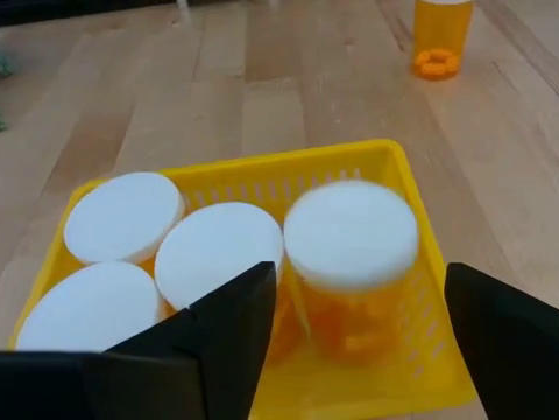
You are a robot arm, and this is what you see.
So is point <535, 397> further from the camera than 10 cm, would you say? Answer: no
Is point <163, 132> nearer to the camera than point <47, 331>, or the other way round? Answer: That's point <47, 331>.
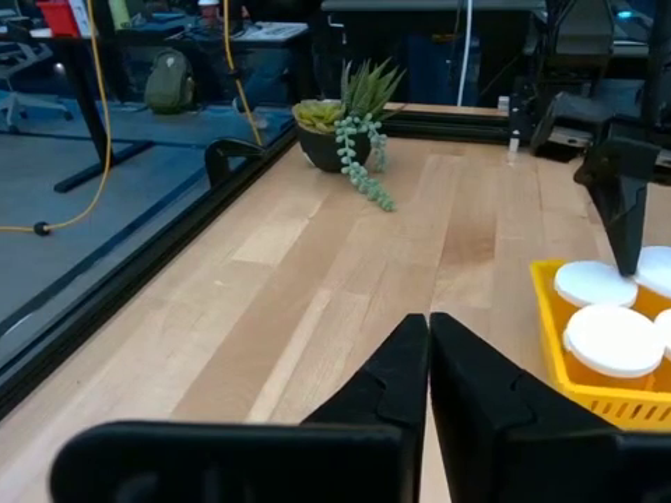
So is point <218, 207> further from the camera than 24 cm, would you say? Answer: yes
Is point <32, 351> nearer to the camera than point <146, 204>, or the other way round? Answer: That's point <32, 351>.
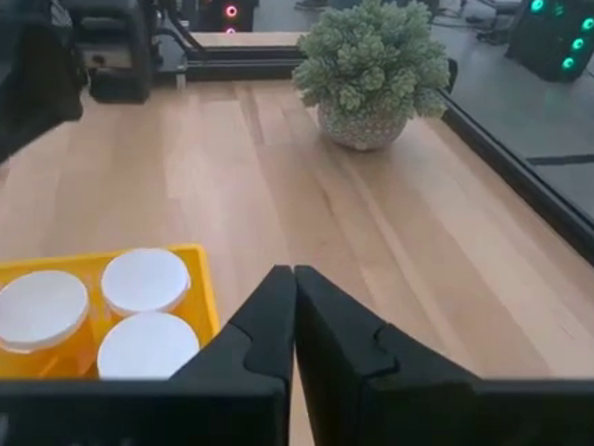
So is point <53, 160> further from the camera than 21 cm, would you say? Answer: yes
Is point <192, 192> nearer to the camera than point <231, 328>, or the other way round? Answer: That's point <231, 328>.
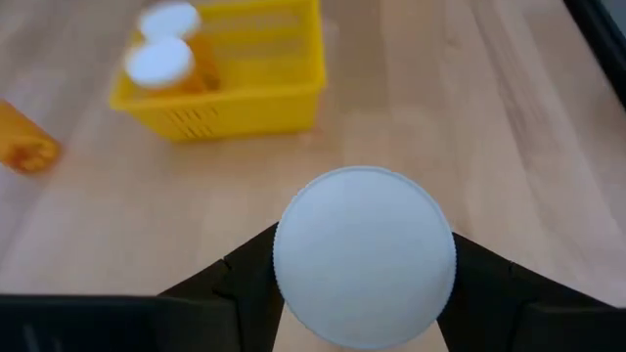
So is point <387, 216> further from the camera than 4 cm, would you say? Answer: yes
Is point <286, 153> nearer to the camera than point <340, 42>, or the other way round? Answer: That's point <286, 153>.
